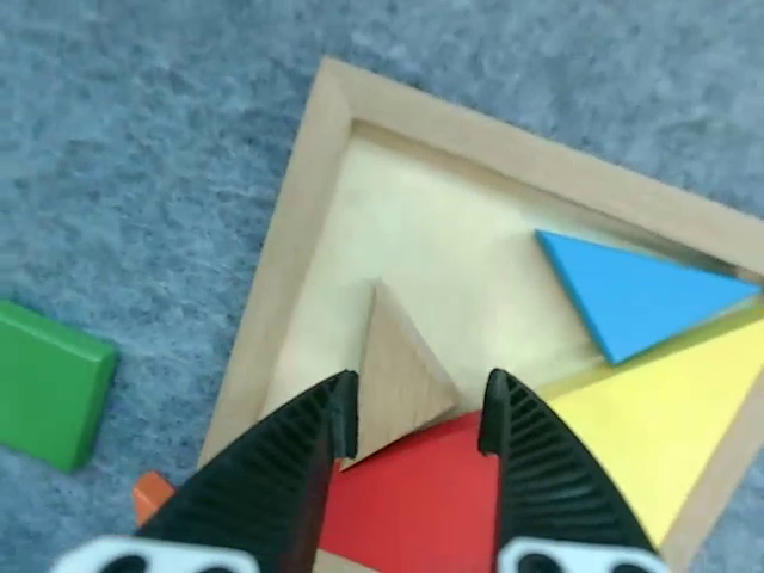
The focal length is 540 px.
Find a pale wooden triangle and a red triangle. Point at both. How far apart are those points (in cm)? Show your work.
Pale wooden triangle: pixel (399, 363), depth: about 12.6 cm
Red triangle: pixel (412, 506), depth: about 12.9 cm
Offset across the image: about 3.5 cm
Depth offset = 12.9 - 12.6 = 0.3 cm
Straight-line distance = sqrt(offset across the image^2 + depth offset^2) = sqrt(3.5^2 + 0.3^2) = 3.5 cm
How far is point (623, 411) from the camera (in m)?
0.12
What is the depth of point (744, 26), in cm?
11.0
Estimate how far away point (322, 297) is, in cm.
12.8
